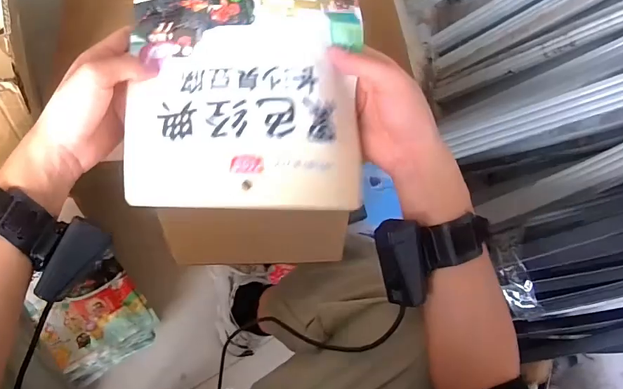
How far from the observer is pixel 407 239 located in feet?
1.074

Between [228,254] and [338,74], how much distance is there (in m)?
0.253

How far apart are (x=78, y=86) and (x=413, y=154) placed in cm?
25.7

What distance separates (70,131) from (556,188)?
2.592ft

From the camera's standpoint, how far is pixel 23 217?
24.9 centimetres

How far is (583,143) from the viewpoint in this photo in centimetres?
80.9

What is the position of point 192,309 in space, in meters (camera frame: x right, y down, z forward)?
(-0.217, 0.217, 0.767)

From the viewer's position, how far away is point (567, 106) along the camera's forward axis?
2.705ft

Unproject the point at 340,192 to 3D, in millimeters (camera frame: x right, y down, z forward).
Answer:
(23, -2, 331)

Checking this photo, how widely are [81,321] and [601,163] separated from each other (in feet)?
3.227

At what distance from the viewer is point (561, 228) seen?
686 millimetres

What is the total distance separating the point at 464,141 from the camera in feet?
3.213

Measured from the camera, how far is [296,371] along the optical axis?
47.6 centimetres

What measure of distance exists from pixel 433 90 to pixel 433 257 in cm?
88.2

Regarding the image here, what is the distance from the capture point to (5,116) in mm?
351

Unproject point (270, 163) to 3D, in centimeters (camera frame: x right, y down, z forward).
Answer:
(-2.9, -2.2, 30.7)

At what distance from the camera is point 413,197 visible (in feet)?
1.139

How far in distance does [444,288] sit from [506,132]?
70.0 cm
